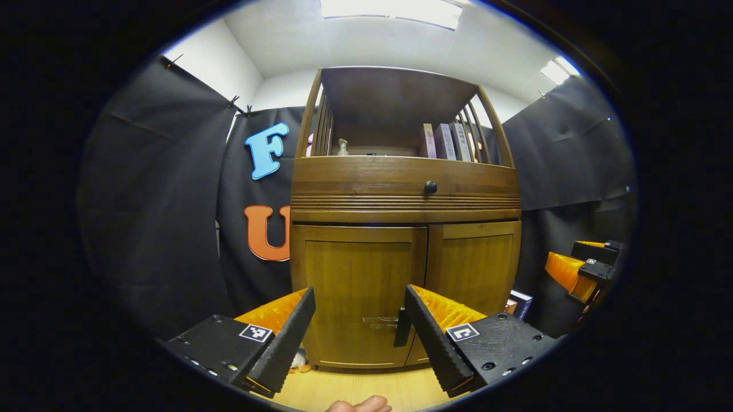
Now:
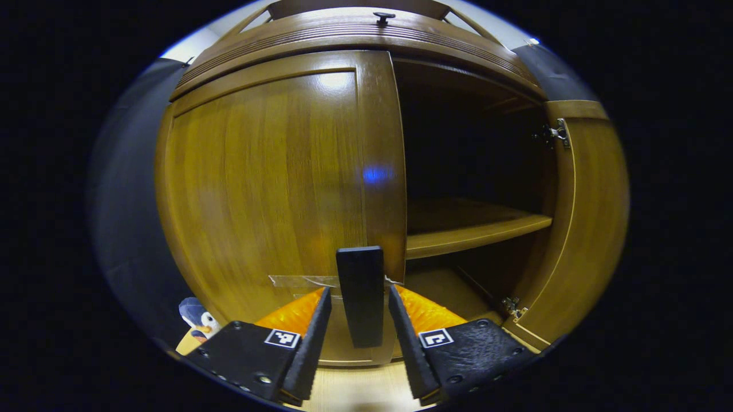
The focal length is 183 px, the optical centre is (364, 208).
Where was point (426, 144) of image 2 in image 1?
hidden
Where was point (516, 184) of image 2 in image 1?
hidden
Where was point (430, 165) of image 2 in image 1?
hidden
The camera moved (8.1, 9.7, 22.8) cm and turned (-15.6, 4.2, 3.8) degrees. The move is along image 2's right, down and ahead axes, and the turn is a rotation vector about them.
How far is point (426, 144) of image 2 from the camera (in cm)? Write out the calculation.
In image 1: hidden, so can't triangulate
Depth by eye: about 36.1 cm
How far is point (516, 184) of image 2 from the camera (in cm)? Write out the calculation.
In image 1: hidden, so can't triangulate
Depth by eye: about 25.3 cm
